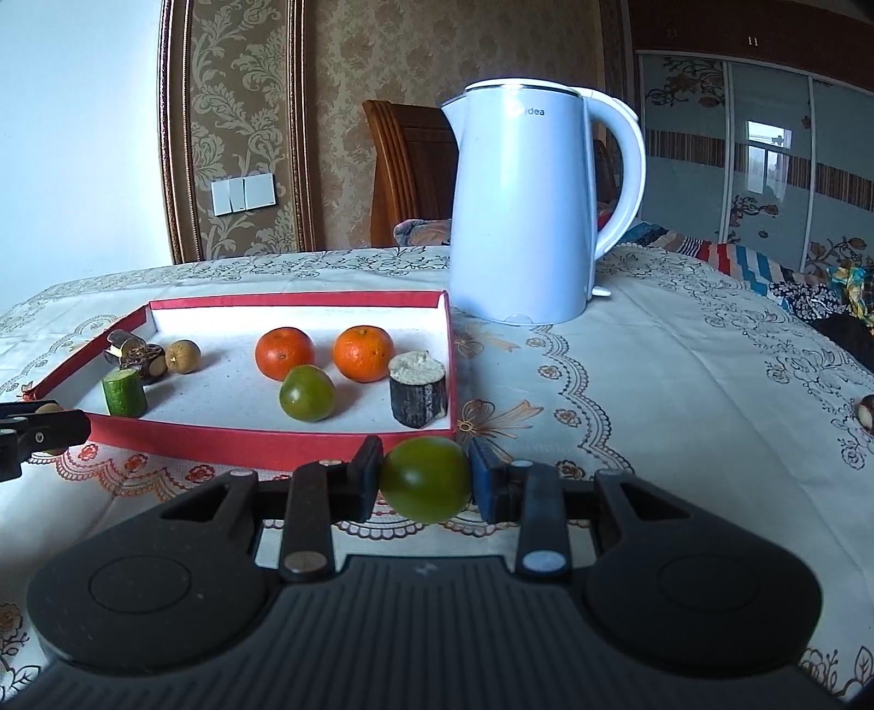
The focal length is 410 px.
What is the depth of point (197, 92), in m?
0.742
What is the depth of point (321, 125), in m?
1.063
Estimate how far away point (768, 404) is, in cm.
23.1
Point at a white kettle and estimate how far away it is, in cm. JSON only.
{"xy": [526, 245], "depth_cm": 35.5}
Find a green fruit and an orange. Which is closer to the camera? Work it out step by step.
Green fruit: at (426, 472), depth ≈ 12.0 cm
Orange: at (362, 348), depth ≈ 26.6 cm
Compare the depths: 12.0 < 26.6
Answer: green fruit
